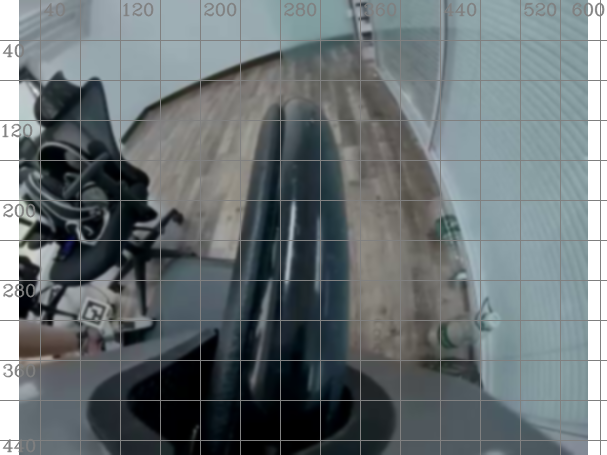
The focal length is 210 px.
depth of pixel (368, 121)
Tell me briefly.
Estimated at 1.27 m.
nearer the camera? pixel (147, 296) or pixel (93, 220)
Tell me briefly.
Pixel (93, 220), by the look of it.
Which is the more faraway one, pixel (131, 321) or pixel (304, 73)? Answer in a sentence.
Pixel (304, 73) is the more distant one.
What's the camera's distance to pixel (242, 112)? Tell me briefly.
About 1.68 m.
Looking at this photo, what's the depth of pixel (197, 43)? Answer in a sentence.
That's 1.84 m.
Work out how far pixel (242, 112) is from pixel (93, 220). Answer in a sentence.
That's roughly 1.53 m.
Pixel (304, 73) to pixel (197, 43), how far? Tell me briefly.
About 1.41 m.
